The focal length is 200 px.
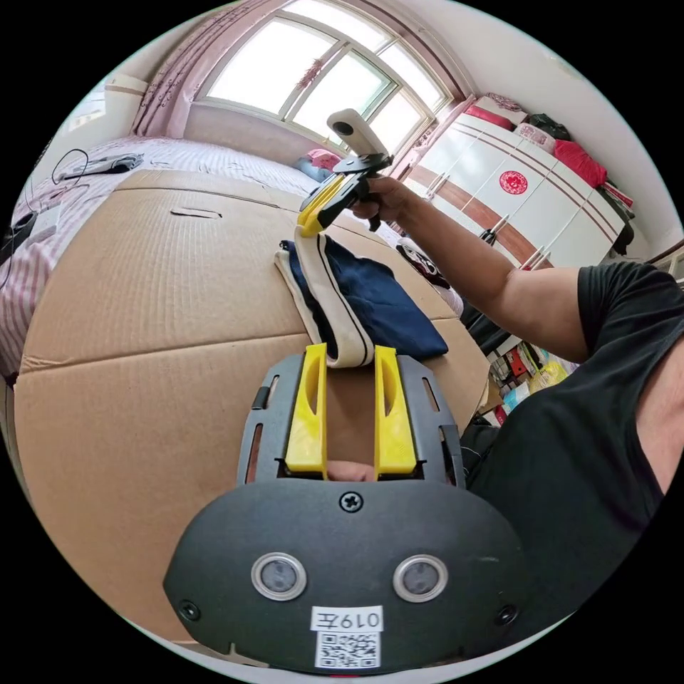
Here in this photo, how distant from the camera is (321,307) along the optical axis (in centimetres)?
24.0

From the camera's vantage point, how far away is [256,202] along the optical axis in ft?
1.598

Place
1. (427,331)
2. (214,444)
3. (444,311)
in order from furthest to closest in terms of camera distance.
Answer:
(444,311) → (427,331) → (214,444)

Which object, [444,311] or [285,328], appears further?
[444,311]

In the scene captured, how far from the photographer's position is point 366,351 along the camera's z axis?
0.247 m

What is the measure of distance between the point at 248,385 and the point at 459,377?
0.488 meters

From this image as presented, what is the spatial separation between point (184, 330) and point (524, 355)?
270.3 centimetres

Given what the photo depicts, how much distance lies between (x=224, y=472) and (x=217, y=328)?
0.486ft

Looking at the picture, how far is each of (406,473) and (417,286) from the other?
0.834 metres

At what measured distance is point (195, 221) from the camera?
28.1cm

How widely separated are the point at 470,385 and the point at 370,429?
15.97 inches

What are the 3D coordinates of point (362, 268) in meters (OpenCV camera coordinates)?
(0.039, -0.183, 0.450)

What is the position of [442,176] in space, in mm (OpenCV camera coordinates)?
(1312, -2307, 1943)

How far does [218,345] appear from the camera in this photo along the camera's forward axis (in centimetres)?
18.6

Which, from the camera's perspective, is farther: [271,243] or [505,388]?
[505,388]

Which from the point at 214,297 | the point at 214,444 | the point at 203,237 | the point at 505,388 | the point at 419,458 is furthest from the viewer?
the point at 505,388

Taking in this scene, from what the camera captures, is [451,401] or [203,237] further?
[451,401]

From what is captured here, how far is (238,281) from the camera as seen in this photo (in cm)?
25.6

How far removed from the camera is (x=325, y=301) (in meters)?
0.250

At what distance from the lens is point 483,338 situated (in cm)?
180.2

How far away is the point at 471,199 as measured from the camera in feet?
5.790

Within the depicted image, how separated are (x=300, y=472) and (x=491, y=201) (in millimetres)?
2901

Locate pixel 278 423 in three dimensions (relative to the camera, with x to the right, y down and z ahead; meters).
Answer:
(-0.027, 0.031, 0.075)
